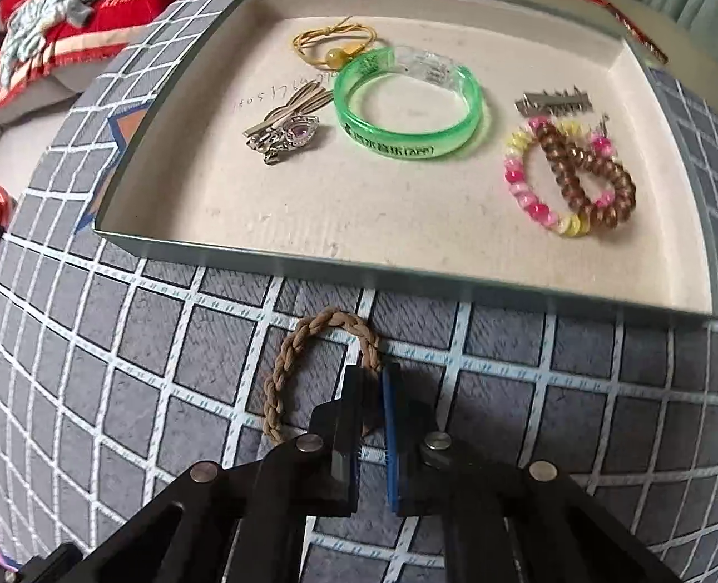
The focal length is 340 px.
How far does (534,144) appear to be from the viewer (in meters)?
0.148

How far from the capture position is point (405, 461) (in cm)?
7.0

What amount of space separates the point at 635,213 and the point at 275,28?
0.872 feet

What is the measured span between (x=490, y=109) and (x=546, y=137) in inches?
1.72

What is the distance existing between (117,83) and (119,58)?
1.82 inches

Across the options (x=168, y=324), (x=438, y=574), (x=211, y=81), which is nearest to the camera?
(x=438, y=574)

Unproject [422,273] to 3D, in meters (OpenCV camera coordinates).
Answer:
(0.019, -0.006, 0.103)

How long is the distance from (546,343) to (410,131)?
0.380 feet

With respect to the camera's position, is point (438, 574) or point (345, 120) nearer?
point (438, 574)

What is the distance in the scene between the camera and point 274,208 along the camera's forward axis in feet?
0.485

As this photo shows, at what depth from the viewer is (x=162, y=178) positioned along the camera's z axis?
155mm

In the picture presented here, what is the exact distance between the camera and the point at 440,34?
0.584ft

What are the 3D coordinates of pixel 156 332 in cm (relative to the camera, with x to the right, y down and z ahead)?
(-9.5, 1.9, 14.0)

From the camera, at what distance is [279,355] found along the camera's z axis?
0.132m

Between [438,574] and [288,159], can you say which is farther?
[288,159]

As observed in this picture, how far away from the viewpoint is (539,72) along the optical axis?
165mm

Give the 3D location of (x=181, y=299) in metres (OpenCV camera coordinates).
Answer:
(-0.082, 0.004, 0.143)

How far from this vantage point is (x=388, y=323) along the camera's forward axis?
134 millimetres

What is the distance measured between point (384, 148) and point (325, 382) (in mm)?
104

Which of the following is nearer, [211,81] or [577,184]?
[577,184]

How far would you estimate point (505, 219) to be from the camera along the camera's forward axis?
5.44 inches

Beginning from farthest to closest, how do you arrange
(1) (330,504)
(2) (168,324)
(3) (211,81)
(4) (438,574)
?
(3) (211,81)
(2) (168,324)
(4) (438,574)
(1) (330,504)

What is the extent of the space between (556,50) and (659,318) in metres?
0.201
